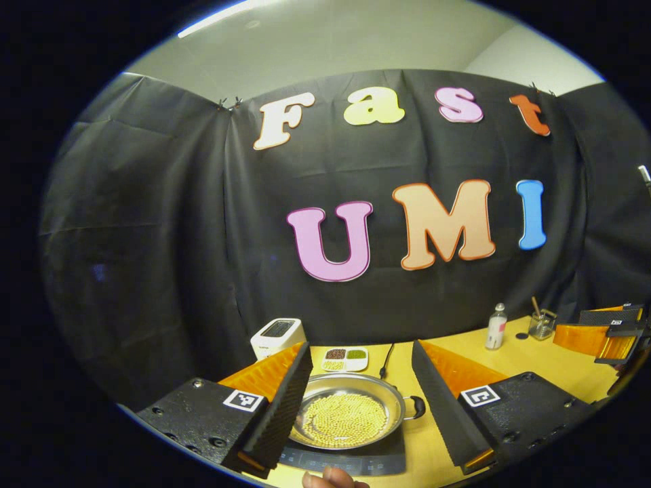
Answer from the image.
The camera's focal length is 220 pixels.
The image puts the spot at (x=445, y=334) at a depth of 65.0 cm.
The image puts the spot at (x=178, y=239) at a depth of 64.8 cm.
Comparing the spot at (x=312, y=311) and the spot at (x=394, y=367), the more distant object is the spot at (x=312, y=311).
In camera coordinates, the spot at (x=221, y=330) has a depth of 73.7 cm.
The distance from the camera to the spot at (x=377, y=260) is 66.8 cm.
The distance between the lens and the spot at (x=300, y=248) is 73.7 cm.
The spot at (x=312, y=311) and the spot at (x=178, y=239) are 57.1 cm apart.
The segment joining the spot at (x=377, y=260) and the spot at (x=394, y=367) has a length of 39.3 cm.
